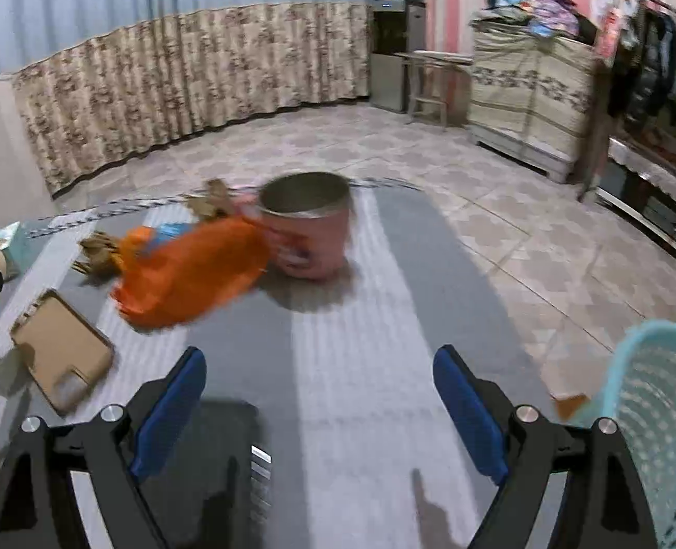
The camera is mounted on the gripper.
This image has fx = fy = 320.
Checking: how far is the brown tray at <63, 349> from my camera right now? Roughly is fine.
Measured from the camera, the brown tray at <63, 349> is 0.19 m away.
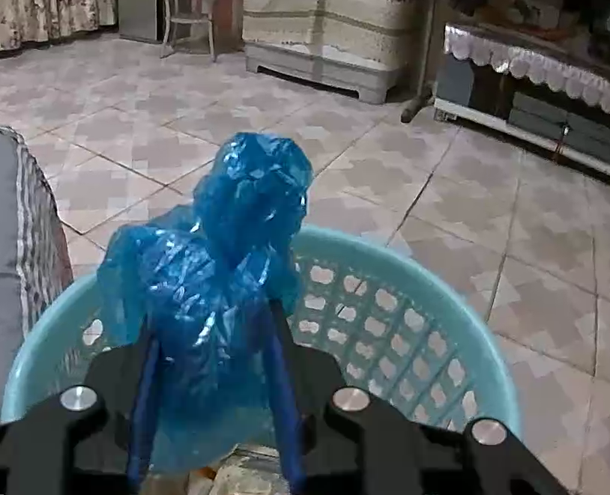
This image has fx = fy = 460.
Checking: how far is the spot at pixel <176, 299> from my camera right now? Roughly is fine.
Measured from the camera, the spot at pixel <176, 299> is 0.10 m away.
